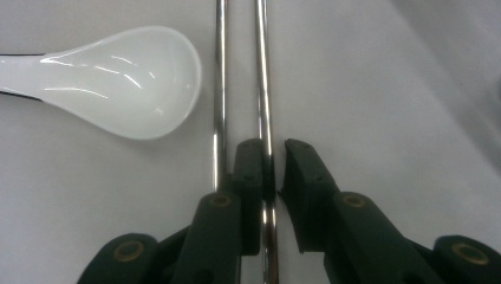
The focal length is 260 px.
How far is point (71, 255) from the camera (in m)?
0.113
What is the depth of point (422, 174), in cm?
11.1
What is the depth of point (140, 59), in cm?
9.8
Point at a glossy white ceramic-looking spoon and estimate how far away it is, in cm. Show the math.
Location: (124, 81)
Edge pixels: (93, 43), (111, 131)
Size in the image = sqrt((111 - 93)^2 + (131 - 43)^2) = 90 px
Physical size ≈ 3.6 cm
Depth = focal length * physical size / size in the image = 260 * 3.6 / 90 = 10.4 cm
